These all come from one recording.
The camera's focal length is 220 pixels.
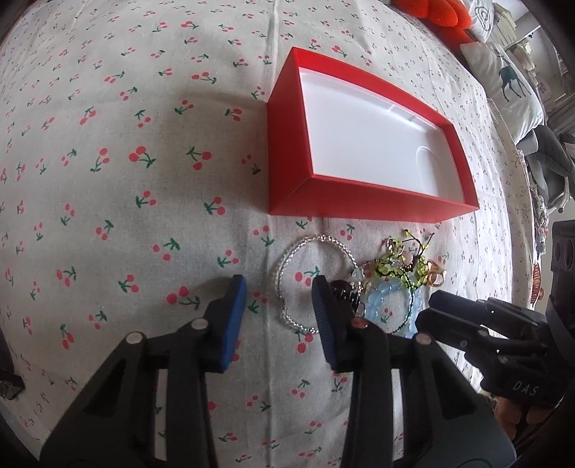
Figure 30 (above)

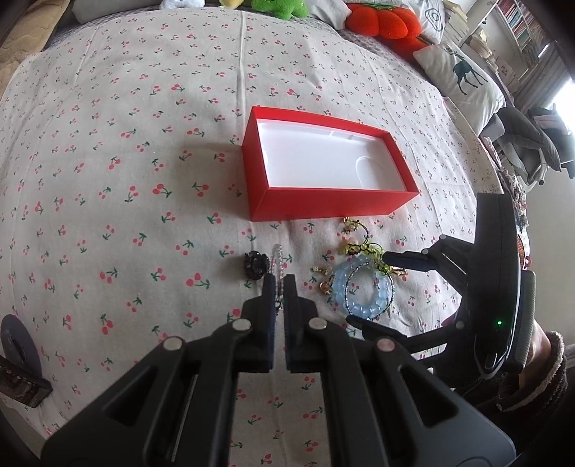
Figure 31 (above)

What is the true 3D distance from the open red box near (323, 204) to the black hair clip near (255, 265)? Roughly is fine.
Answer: 3 inches
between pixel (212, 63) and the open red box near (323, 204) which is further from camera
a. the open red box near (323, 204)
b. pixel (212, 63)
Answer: b
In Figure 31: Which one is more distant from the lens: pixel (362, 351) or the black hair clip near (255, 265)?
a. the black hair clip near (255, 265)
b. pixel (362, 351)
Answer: a
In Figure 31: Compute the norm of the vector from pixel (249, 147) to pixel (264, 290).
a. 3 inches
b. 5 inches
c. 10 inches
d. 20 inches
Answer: b
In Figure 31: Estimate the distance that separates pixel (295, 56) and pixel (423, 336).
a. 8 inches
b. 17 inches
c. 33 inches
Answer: b
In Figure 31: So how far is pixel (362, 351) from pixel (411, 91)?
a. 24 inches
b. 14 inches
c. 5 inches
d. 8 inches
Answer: a
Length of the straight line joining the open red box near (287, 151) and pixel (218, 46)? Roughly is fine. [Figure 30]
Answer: 5 inches
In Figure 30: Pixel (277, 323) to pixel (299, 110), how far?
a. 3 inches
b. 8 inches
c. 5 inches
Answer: c
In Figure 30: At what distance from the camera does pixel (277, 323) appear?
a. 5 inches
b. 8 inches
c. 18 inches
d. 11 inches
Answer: a
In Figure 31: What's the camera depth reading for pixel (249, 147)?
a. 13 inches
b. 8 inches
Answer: b
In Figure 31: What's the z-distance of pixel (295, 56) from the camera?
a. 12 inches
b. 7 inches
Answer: a
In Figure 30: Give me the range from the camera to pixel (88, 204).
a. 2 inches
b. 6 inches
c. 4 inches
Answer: c
